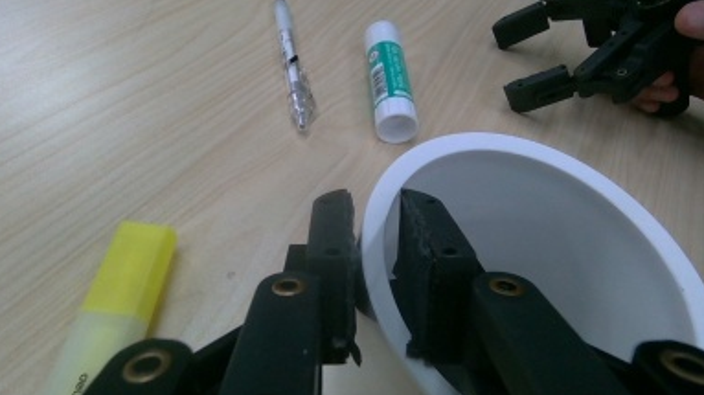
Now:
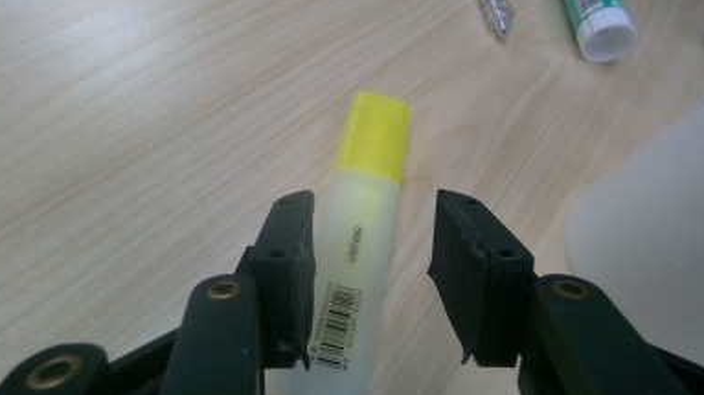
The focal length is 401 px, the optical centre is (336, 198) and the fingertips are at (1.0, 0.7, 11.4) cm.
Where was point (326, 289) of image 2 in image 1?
out of view
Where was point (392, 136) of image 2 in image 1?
[146, 267]
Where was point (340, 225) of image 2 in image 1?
[66, 376]
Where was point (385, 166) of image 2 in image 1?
[130, 300]
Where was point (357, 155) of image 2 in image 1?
[105, 294]
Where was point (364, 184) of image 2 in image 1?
[104, 325]
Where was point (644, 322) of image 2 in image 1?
out of view
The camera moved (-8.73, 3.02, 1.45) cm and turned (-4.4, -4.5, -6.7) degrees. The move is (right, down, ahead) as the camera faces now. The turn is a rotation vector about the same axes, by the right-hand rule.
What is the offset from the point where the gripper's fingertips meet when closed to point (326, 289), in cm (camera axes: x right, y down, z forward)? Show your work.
In image 1: out of view, so can't triangulate
Estimated depth ≈ 12.0 cm
Right of the camera = (x - centre x) × depth / focal length = (326 - 336) × 12.0 / 401 = -0.3 cm
Down from the camera = (y - centre y) × depth / focal length = (289 - 198) × 12.0 / 401 = 2.7 cm
From the fingertips = (right, down, depth) - fingertips = (-0.3, 2.7, 12.0) - (1.0, 0.7, 11.4) = (-1.3, 2.0, 0.6) cm
Would closing now pinch that exact spot? no
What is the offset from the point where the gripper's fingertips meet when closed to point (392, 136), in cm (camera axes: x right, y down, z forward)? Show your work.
In image 1: (146, 267)
Lens distortion: small
Without the rotation = (146, 267) rotated by (4.4, 4.5, 6.7) degrees = (180, 214)
Disparity in x = 180 - 392 = -212 px
Pixels from centre = 180 - 336 = -156 px
Depth = (focal length × move right - pixels from centre × move ahead) / disparity = (401 × (-8.73) - (-156) × 1.45) / (-212) = (-3500.73 - (-226.2)) / (-212) = -3274.53 / (-212) = 15.4 cm
Right of the camera = (x - centre x) × depth / focal length = (392 - 336) × 15.4 / 401 = 2.2 cm
Down from the camera = (y - centre y) × depth / focal length = (136 - 198) × 15.4 / 401 = -2.4 cm
From the fingertips = (right, down, depth) - fingertips = (2.2, -2.4, 15.4) - (1.0, 0.7, 11.4) = (1.2, -3.1, 4.0) cm
Would closing now pinch that exact spot? no
